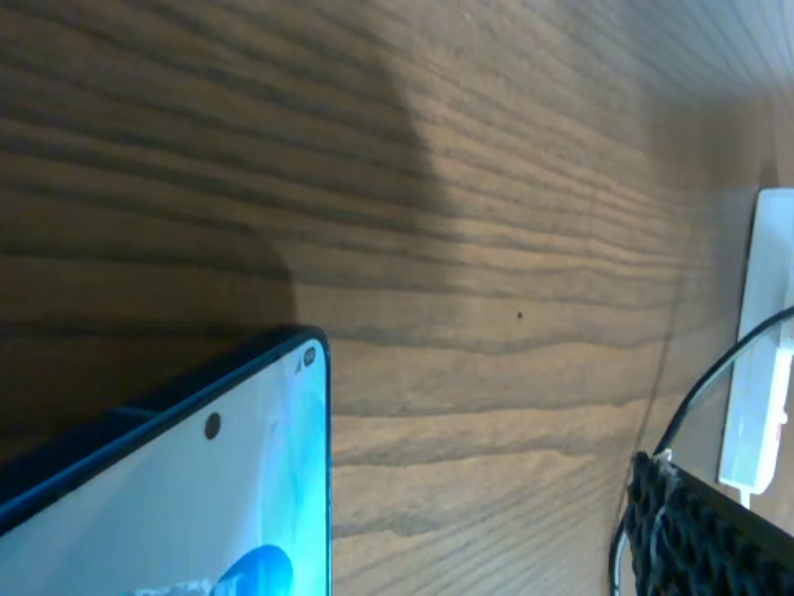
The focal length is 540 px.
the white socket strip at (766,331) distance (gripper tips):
34.1 centimetres.
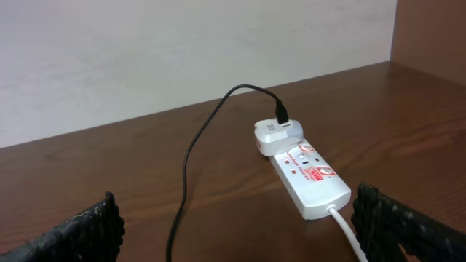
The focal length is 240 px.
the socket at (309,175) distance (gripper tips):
23.3 centimetres.
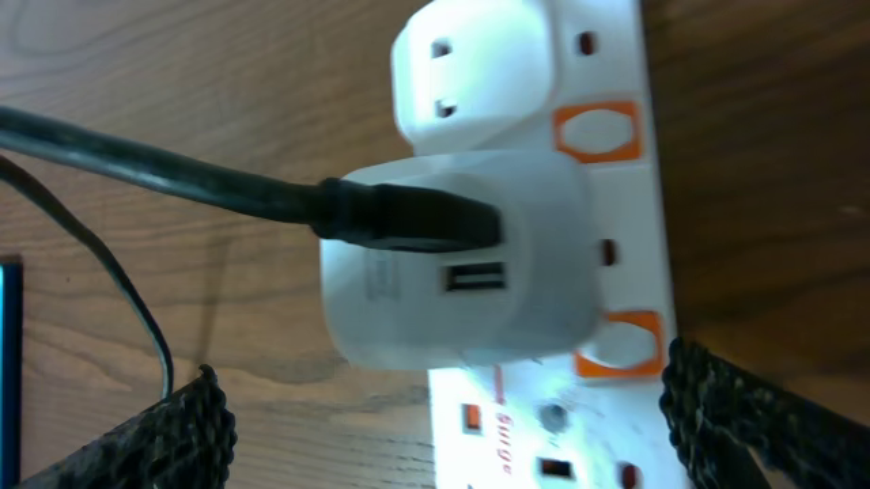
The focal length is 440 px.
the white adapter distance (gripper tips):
2.9 centimetres.
